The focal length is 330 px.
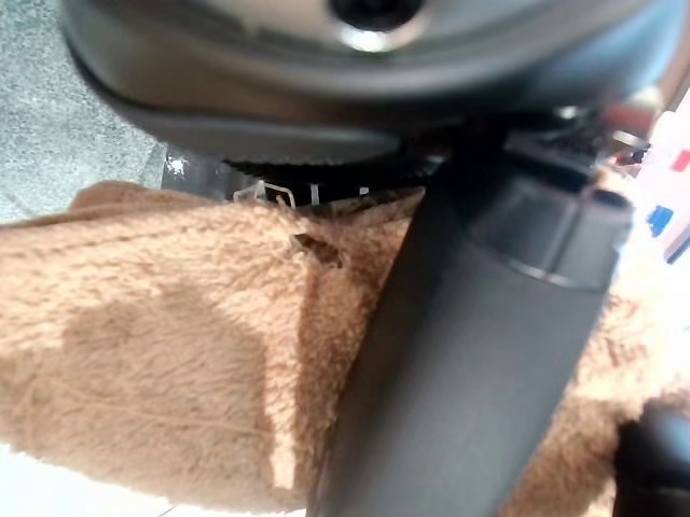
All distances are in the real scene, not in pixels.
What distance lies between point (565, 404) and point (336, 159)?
8.4cm

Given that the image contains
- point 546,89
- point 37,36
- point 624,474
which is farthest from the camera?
point 37,36

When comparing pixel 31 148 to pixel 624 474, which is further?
pixel 31 148

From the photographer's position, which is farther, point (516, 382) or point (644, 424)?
point (644, 424)

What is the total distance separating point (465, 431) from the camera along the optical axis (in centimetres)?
6.3

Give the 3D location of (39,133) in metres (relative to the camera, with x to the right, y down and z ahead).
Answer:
(-0.546, -0.237, 0.552)

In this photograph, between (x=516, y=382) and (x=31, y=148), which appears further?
(x=31, y=148)

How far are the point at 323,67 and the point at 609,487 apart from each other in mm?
123

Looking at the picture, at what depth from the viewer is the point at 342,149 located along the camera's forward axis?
0.062 m

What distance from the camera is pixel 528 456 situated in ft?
0.218

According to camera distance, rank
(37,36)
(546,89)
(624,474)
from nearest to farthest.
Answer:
(546,89)
(624,474)
(37,36)

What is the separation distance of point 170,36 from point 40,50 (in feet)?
2.497

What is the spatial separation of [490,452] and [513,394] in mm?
13

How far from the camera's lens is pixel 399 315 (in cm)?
6.8

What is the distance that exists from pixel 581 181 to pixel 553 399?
0.040m

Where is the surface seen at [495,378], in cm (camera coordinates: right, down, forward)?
(2.5, 2.0, 6.1)

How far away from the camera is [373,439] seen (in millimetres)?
69

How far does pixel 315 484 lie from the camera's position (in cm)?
8.5

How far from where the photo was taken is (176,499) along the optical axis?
88 mm

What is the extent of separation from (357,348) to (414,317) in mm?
21

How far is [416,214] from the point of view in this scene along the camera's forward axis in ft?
0.224

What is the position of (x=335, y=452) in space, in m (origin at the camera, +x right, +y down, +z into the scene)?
(-0.006, 0.043, 0.077)

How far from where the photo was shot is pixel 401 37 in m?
0.045
